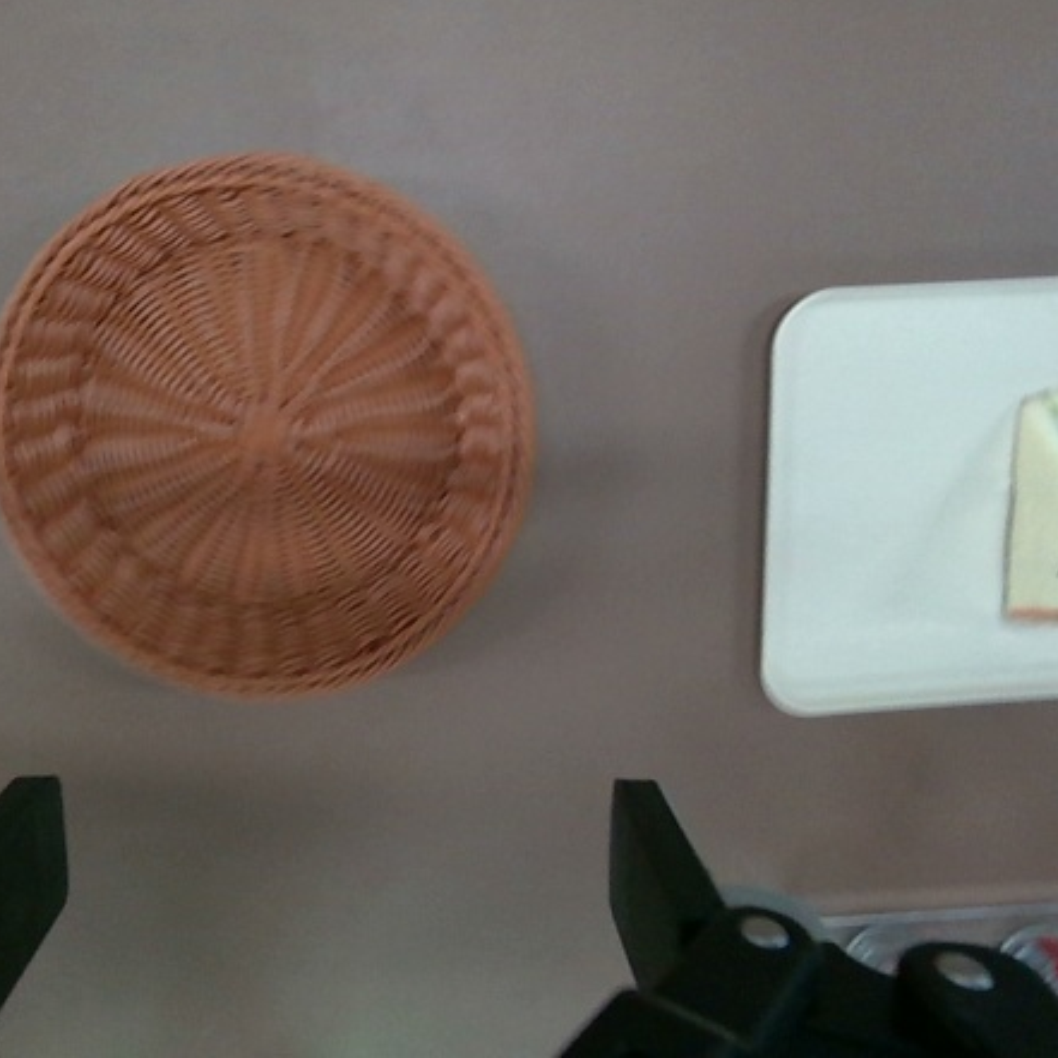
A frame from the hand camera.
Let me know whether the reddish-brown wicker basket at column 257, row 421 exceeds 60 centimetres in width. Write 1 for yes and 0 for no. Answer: 0
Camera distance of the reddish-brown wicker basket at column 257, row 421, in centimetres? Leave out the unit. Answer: 53.6
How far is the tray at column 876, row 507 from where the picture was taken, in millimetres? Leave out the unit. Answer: 574
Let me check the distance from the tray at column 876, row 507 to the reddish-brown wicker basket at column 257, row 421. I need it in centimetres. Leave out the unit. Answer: 38.1
